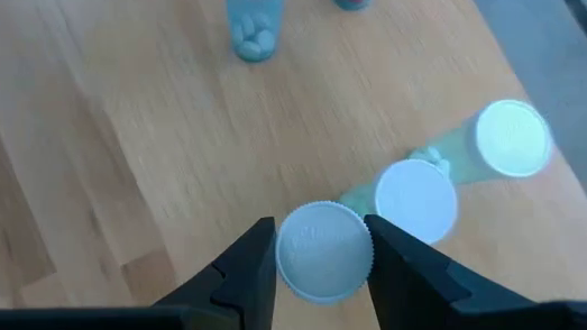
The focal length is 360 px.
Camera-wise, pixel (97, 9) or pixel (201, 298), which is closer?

pixel (201, 298)

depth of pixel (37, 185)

Approximately 11.6 in.

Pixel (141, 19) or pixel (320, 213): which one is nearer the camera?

It's pixel (320, 213).

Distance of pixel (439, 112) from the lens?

Depth: 7.4 in.

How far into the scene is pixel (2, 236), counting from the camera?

Its depth is about 11.2 in.

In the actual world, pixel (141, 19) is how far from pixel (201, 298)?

The distance is about 6.3 in.

